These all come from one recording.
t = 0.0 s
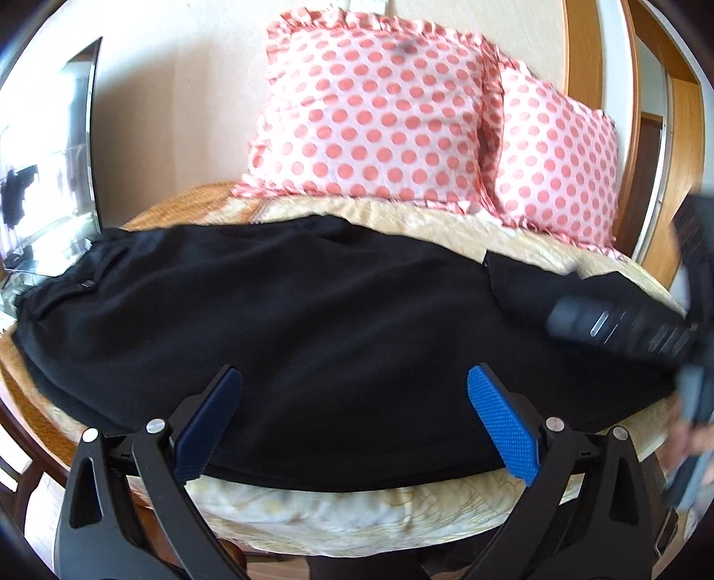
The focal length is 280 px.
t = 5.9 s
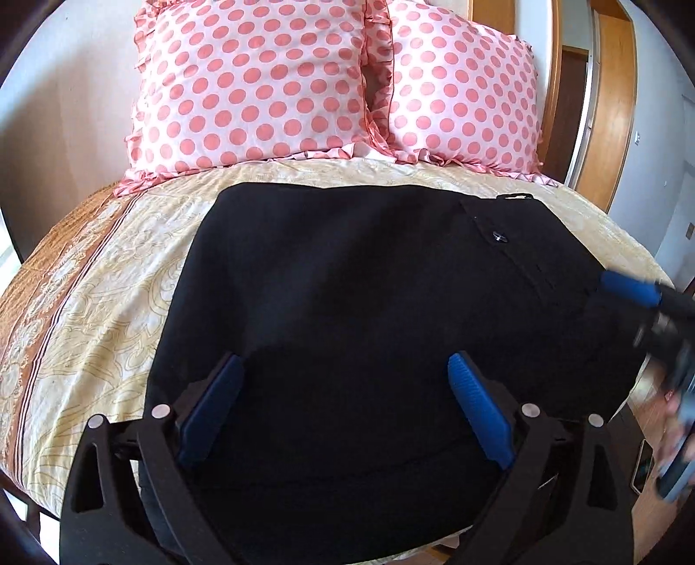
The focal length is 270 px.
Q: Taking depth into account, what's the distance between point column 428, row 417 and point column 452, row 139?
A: 48.8cm.
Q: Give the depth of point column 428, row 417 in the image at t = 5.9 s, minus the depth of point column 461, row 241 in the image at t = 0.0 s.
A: -25.9cm.
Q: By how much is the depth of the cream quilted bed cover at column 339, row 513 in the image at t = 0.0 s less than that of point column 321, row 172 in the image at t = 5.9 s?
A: 25.5cm.
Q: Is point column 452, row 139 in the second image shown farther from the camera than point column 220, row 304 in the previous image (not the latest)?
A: Yes.
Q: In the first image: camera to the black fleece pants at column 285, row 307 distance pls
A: 18.3cm.
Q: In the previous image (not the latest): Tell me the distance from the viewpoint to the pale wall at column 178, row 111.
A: 47.8cm.
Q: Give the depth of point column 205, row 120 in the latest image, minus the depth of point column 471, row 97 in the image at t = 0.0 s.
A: -9.5cm.
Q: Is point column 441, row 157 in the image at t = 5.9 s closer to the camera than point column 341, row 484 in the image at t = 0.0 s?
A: No.
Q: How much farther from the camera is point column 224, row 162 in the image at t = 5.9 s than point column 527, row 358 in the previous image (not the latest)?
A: 21.0cm.
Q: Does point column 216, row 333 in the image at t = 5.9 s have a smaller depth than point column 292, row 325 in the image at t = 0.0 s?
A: Yes.
